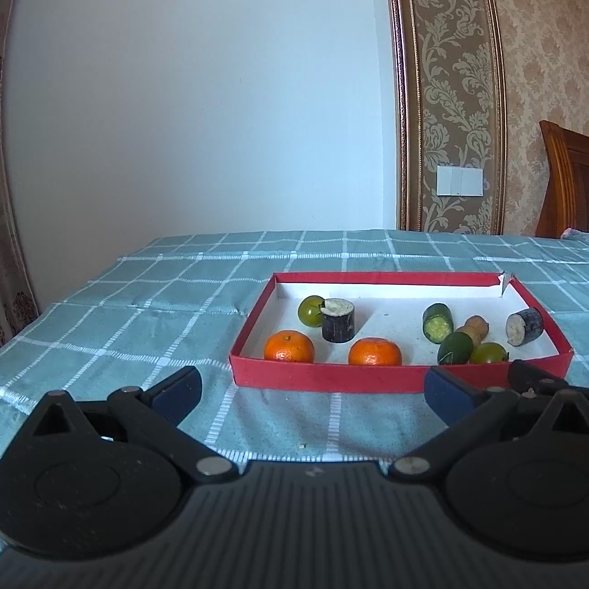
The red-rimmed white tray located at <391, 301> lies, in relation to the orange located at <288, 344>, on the right side of it in the image.
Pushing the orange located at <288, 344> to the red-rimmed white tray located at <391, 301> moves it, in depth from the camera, farther
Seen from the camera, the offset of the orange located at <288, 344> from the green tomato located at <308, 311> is 1 cm to the left, 2 cm down and 8 cm back.
